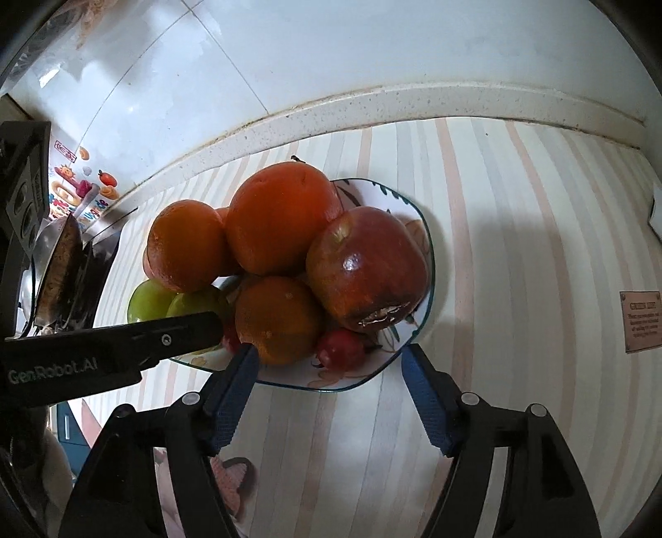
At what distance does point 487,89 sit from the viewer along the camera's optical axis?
17.6 centimetres

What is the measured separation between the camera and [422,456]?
0.411 feet

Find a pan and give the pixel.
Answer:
(62,265)

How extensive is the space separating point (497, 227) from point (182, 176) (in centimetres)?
47.5

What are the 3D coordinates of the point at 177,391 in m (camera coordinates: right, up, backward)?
(-0.158, -0.115, -0.216)

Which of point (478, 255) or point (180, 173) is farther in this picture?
point (180, 173)

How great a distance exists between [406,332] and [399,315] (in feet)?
0.05

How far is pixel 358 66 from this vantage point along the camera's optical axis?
7.91 inches

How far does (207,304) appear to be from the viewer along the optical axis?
0.573ft

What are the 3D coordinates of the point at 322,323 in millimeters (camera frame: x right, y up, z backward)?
(-4, -24, -146)

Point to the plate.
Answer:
[426,248]

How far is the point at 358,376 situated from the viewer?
13.8cm

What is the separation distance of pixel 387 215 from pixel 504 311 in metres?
0.10

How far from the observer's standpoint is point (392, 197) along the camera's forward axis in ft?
0.57

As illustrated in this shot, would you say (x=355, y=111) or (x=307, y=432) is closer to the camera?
(x=307, y=432)

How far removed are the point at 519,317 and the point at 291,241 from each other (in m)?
0.16

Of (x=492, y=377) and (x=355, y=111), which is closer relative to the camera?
(x=492, y=377)

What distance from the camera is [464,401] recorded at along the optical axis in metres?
0.07

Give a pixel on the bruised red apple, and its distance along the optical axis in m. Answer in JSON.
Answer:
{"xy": [368, 269], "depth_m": 0.118}

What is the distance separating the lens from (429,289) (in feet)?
0.45
